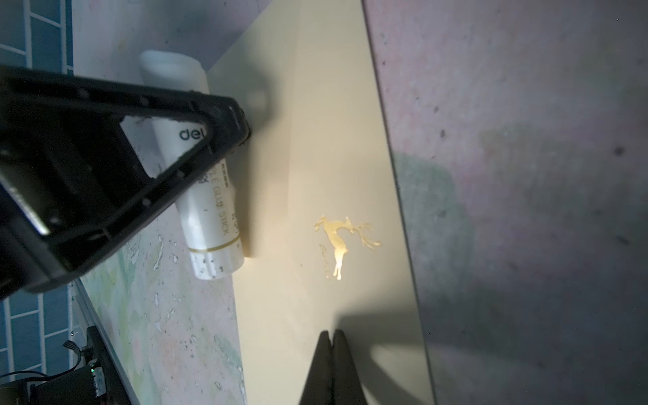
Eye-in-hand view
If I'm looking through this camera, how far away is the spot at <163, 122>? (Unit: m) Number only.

0.091

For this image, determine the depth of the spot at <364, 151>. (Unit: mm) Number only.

87

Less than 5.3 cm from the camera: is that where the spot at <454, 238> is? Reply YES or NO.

NO

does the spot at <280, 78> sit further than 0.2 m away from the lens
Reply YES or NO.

NO

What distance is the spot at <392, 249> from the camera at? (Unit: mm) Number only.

83

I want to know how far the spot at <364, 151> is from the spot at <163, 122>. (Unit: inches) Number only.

3.2

